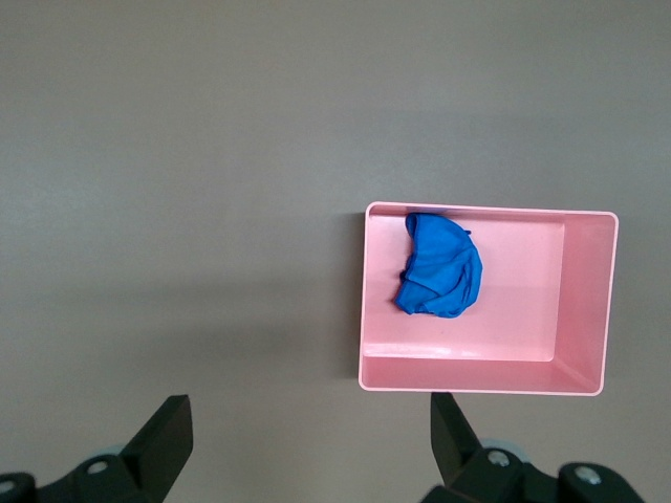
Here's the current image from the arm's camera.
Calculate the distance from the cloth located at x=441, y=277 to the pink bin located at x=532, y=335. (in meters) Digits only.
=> 0.190
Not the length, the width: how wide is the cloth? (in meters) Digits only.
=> 0.107
